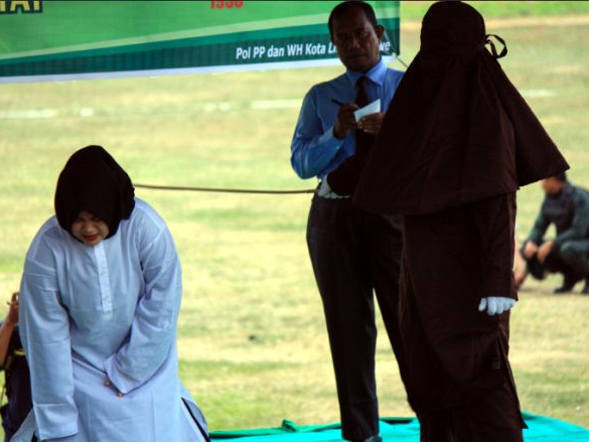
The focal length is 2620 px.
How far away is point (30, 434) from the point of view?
9.12 meters

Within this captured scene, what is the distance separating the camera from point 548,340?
19643mm

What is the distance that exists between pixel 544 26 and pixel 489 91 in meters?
45.9

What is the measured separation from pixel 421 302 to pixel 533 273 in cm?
1355

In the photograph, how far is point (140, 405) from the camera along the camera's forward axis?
904 cm

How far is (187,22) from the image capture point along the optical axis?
12.6 m

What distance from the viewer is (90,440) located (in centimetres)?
902

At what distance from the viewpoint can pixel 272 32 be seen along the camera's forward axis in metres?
12.9

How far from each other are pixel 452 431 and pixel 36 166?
28023mm

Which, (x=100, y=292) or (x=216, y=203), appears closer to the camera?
(x=100, y=292)

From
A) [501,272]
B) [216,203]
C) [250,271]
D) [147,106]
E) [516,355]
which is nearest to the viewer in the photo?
[501,272]

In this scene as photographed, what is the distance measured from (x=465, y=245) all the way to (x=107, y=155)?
126 centimetres

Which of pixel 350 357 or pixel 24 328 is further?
pixel 350 357

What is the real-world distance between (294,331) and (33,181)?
48.8 ft

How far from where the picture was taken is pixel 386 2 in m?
13.2

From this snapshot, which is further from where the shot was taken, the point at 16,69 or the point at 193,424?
the point at 16,69

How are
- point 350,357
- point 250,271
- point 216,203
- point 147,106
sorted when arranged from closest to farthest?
point 350,357 → point 250,271 → point 216,203 → point 147,106

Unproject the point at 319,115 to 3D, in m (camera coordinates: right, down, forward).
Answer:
(0.11, -0.45, 11.11)

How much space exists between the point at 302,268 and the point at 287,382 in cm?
847

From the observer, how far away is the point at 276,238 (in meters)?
28.5

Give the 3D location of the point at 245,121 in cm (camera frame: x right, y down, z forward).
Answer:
(-81, -164, 4319)

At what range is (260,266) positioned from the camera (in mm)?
25804

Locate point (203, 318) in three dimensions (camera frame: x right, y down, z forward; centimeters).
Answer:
(-75, 80, 2158)
